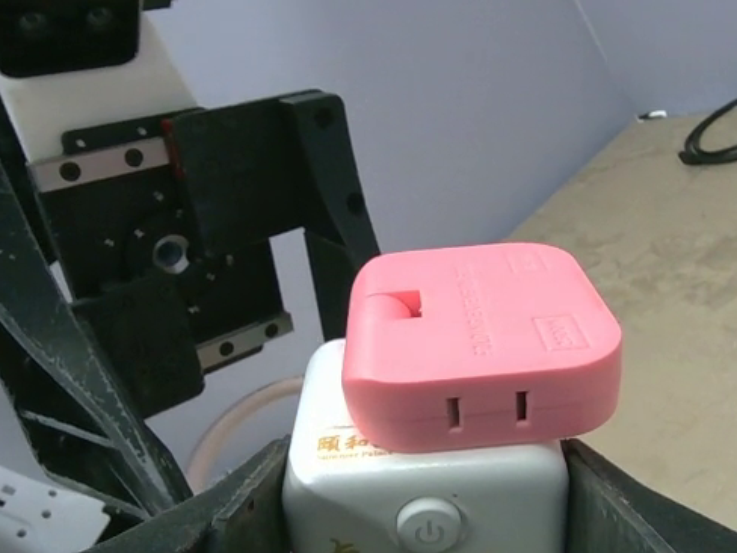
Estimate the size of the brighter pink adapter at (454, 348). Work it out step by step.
Actual size ≈ 5.1 cm
Endpoints: (345, 358), (620, 334)
Size in the image = √((620 - 345)² + (358 - 334)²) = 276 px
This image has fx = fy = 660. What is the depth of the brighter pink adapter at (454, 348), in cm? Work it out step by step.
Distance = focal length × actual size / size in the image = 660 × 5.1 / 276 = 12.2 cm
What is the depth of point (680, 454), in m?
0.41
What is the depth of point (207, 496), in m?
0.10
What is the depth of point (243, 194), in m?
0.23
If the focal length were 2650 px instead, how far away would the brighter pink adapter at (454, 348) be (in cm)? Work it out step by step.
Distance = focal length × actual size / size in the image = 2650 × 5.1 / 276 = 49.0 cm
